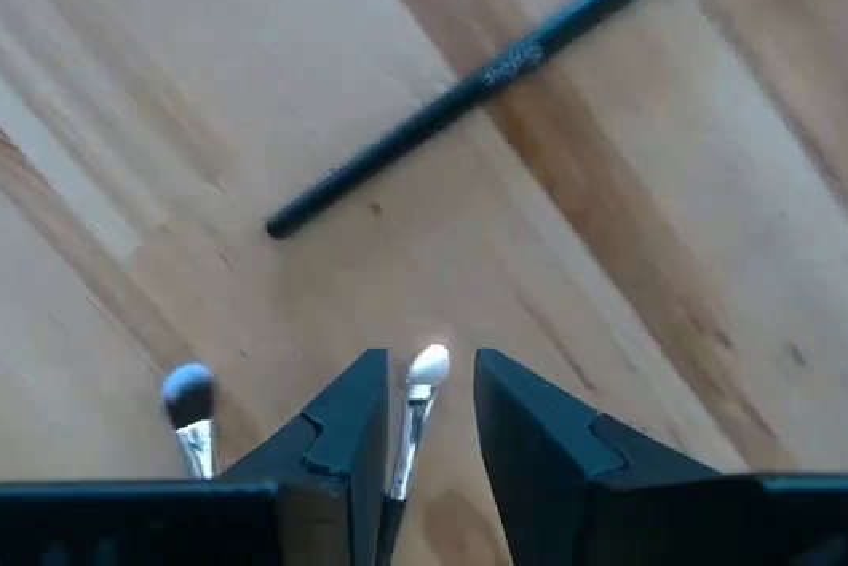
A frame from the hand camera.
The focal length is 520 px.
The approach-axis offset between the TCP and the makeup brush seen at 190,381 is 1.5 cm.
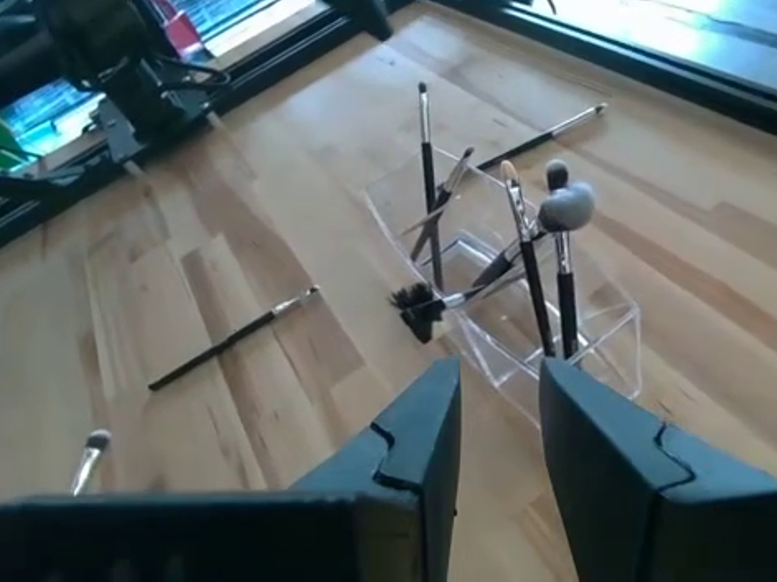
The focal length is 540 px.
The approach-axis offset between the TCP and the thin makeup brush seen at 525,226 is 15.2 cm.
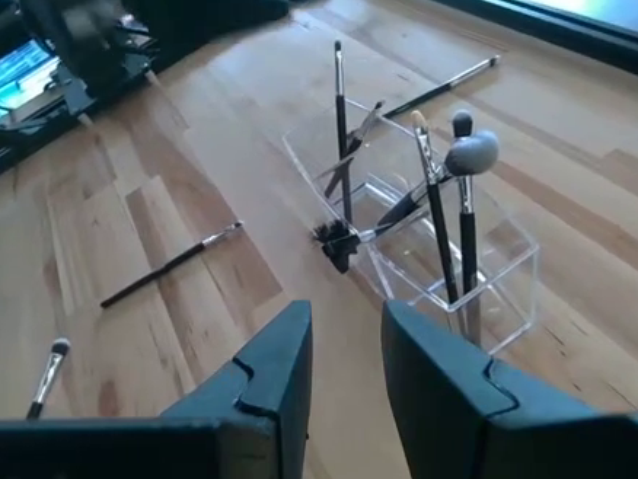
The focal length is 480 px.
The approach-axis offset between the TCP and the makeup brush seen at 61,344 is 24.3 cm.
